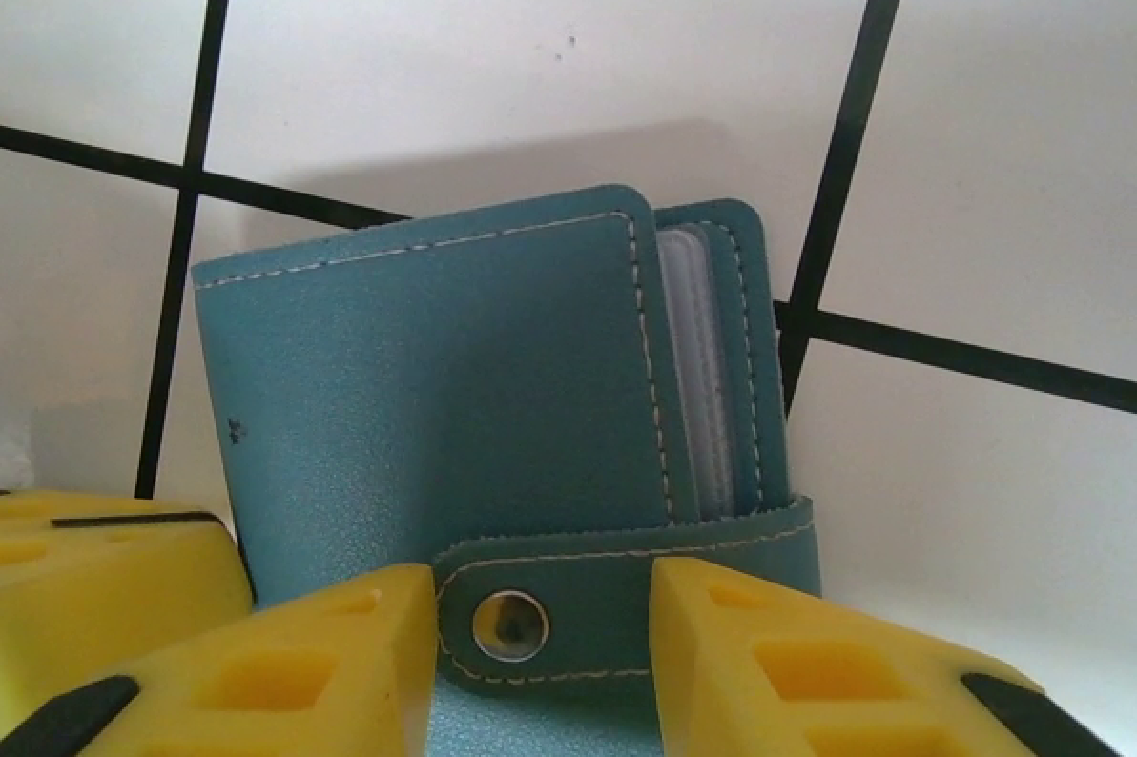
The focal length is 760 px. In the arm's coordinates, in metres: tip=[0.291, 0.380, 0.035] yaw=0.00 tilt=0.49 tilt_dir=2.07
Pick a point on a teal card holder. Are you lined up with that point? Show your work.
Teal card holder: at (432, 372)
Where the gripper would land: (546, 594)
Offset right in the image ≈ -0.014 m
Offset up in the image ≈ 0.028 m
Image right, in the arm's axes = (cos(yaw), sin(yaw)) = (cos(0.00), sin(0.00)) = (1.000, 0.000)
Image up, in the arm's axes = (-sin(yaw), cos(yaw)) = (0.000, 1.000)
Move = offset right · image right + offset up · image up = -0.014 · (1.000, 0.000) + 0.028 · (0.000, 1.000) = (-0.014, 0.028) m
Target = tip + move = (0.291, 0.380) + (-0.014, 0.028) = (0.277, 0.408) m
Length of the move = √((-0.014)² + 0.028²) = 0.031 m
Lined up (within 0.02 m)? 0.031 ≥ 0.02, so no
